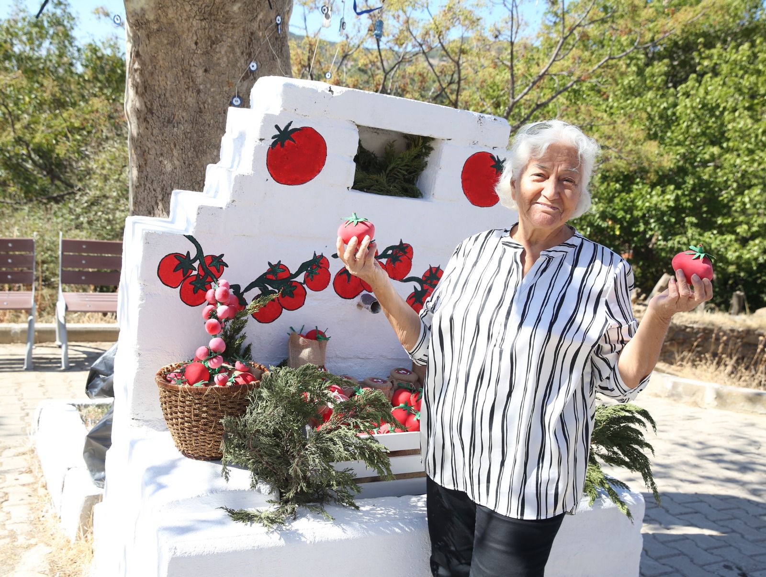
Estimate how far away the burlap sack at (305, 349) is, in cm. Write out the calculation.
Edges: (288, 349), (326, 349)
Real span ≈ 16.9 cm
Span in pixels = 326 − 288 = 38 px
Focal length ≈ 640 px
Depth = focal length × real span ÷ span in pixels = 640 × 16.9 ÷ 38 = 284.6 cm
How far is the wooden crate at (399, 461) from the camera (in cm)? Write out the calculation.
Edges: (336, 465), (423, 465)
Real span ≈ 34.3 cm
Span in pixels = 423 − 336 = 87 px
Depth = focal length × real span ÷ span in pixels = 640 × 34.3 ÷ 87 = 252.3 cm
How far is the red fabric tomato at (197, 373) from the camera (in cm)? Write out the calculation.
Edges: (184, 373), (209, 373)
Real span ≈ 9.6 cm
Span in pixels = 209 − 184 = 25 px
Depth = focal length × real span ÷ span in pixels = 640 × 9.6 ÷ 25 = 245.8 cm
